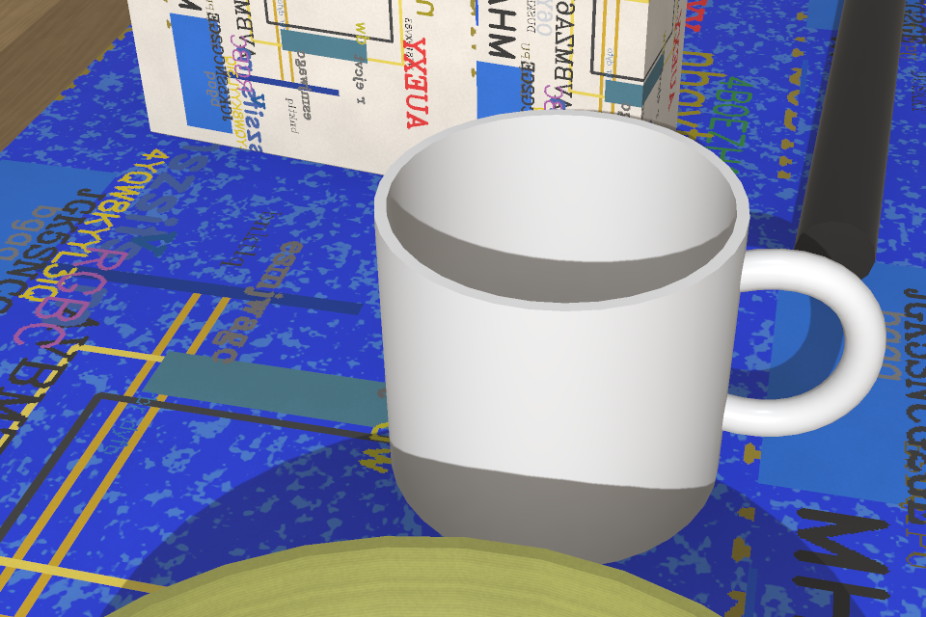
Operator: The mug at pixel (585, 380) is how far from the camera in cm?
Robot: 30.6
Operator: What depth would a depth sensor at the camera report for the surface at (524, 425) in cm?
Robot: 31.5
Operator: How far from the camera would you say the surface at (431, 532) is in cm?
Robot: 35.3
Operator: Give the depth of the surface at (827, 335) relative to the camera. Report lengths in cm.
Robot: 41.6
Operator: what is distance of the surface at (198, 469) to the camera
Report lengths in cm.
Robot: 37.4
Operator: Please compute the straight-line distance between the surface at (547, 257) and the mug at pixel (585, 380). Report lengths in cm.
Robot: 9.1
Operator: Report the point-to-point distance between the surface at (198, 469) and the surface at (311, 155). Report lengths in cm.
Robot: 16.4
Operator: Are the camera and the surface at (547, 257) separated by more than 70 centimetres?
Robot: no
